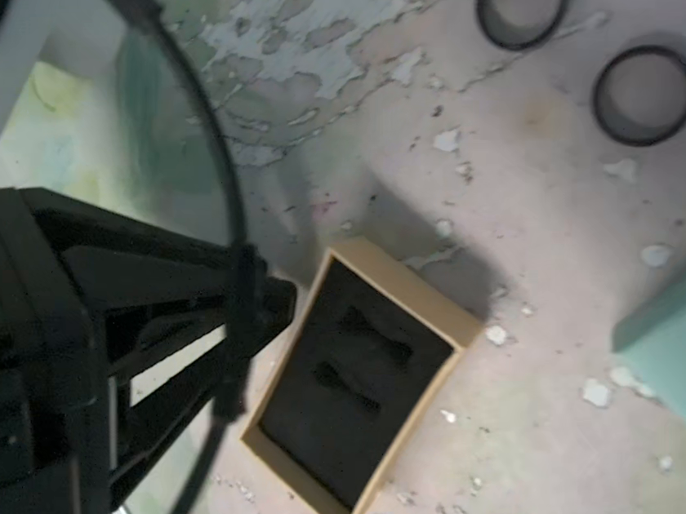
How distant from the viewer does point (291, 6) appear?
0.179 m

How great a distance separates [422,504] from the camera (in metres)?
0.195

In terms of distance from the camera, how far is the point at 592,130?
15.1 centimetres

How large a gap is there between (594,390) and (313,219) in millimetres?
99

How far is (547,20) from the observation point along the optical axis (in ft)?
0.491

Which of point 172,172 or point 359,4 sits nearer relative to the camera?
point 359,4

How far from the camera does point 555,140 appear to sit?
15.5cm

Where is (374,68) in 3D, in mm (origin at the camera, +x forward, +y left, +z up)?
(172, -10, 56)

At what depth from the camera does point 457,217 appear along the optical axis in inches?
6.71

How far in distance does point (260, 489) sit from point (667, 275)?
163 millimetres

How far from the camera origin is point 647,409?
0.159m

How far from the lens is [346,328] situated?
0.173m

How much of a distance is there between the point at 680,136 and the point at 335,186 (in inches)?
3.88

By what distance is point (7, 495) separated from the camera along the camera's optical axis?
0.322 feet

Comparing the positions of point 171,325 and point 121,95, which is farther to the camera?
point 121,95

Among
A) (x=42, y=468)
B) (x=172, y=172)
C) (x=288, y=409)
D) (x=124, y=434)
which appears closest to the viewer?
(x=42, y=468)

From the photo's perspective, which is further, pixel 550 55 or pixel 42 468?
pixel 550 55

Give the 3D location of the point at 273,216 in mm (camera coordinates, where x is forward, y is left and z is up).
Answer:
(198, 25, 14)

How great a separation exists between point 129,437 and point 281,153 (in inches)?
3.84

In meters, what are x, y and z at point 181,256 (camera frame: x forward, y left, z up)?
(0.165, 0.049, 0.000)

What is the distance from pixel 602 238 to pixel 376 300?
65 millimetres

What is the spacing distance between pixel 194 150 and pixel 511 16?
0.393 feet

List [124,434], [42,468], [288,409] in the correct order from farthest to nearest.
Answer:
[288,409]
[124,434]
[42,468]
